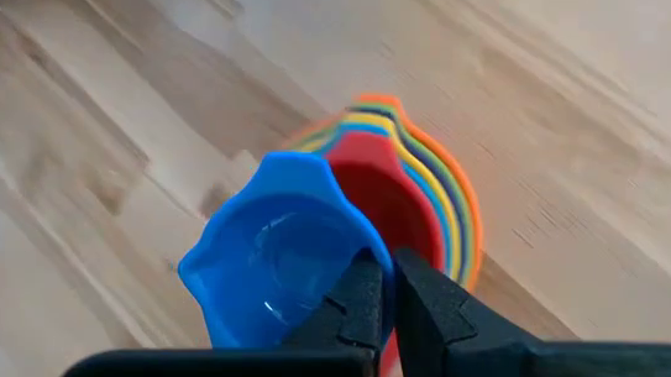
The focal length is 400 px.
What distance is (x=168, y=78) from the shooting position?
0.749 feet

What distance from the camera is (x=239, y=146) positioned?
0.215 m

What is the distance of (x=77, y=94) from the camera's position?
24.9 centimetres

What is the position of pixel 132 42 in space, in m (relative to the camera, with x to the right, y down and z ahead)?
(-0.117, -0.084, 0.235)

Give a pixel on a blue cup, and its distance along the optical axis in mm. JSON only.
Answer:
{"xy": [270, 262], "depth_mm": 120}

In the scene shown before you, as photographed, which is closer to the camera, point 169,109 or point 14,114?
point 169,109

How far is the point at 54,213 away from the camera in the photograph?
25.7cm

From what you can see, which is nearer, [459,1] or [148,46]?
[459,1]

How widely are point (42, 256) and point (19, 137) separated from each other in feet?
0.257

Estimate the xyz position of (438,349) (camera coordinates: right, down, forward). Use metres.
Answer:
(0.016, 0.025, 0.062)

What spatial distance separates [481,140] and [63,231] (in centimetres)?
25.3

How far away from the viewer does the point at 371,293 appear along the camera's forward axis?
0.249ft

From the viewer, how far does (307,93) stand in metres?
0.203

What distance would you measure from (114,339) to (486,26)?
0.880 feet

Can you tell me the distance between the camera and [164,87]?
229 millimetres

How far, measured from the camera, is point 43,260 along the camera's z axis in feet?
0.855

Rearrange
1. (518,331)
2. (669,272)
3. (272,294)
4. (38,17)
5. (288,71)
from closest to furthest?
(518,331)
(272,294)
(669,272)
(288,71)
(38,17)
